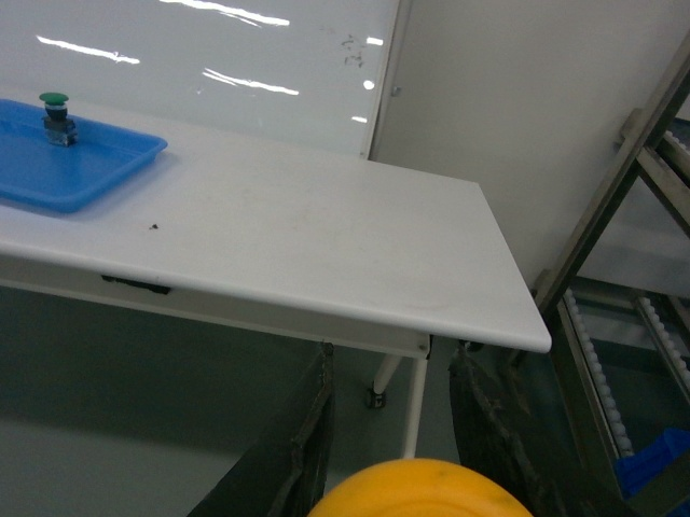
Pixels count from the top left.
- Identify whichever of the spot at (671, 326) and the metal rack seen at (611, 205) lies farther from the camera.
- the spot at (671, 326)
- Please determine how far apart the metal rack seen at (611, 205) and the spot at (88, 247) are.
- 112.0 cm
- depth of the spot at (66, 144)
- 69.5 cm
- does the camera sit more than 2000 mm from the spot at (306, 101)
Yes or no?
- no
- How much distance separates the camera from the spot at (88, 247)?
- 51.8 cm
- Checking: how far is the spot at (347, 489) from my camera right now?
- 6.6 cm
